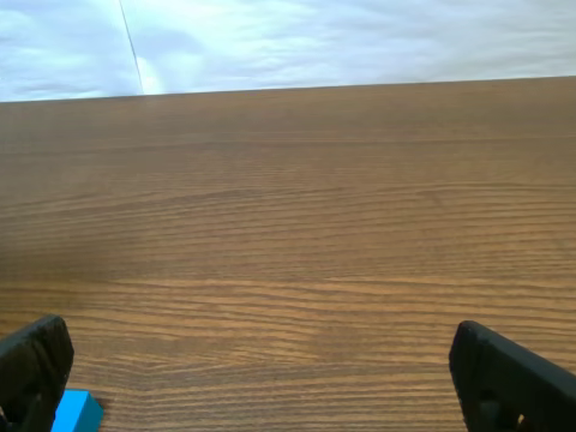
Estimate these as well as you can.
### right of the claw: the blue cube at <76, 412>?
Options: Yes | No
No

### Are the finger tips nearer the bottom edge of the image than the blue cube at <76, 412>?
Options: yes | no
no

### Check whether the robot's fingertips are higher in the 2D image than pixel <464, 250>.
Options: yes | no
no

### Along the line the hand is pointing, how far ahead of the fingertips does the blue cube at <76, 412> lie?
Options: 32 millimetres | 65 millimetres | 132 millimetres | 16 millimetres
65 millimetres

